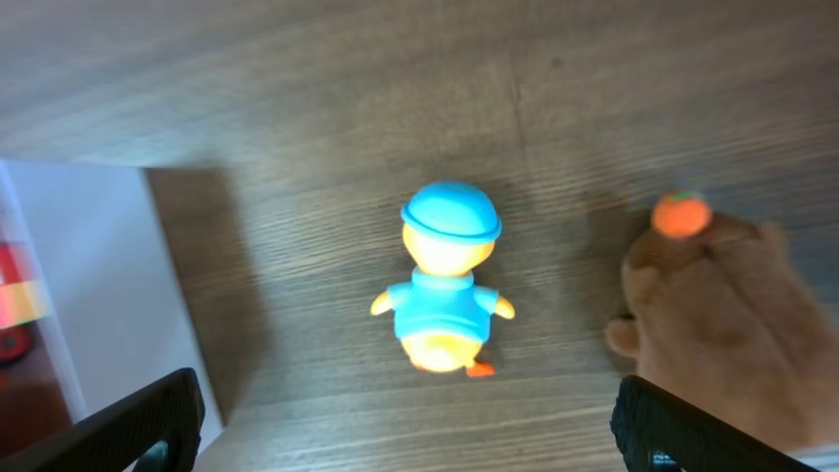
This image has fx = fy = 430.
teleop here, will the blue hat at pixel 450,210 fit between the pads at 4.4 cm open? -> yes
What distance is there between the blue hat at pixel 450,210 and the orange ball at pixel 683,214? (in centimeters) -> 11.0 cm
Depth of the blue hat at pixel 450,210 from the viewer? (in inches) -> 8.5 in
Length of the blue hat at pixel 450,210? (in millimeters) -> 49 mm
